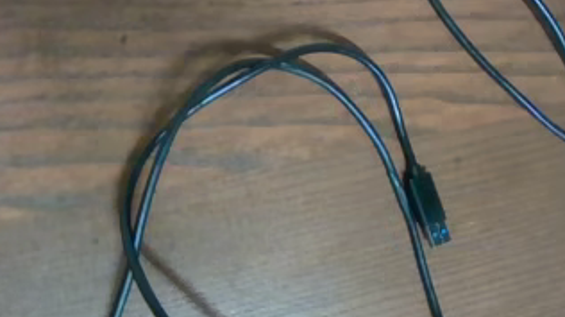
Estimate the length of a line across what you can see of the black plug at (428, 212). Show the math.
True span ~ 4.5 cm
Opposite edges: (412, 165), (439, 245)
Span in the image = sqrt((439 - 412)**2 + (245 - 165)**2) = 84 px
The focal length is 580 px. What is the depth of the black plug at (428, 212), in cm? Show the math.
Distance from the camera = focal length * true span / span in the image = 580 * 4.5 / 84 = 31.1 cm
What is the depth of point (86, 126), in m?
0.265
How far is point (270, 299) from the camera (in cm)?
29.3
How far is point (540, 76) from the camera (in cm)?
34.0
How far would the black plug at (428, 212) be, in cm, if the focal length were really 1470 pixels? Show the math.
Distance from the camera = focal length * true span / span in the image = 1470 * 4.5 / 84 = 78.8 cm
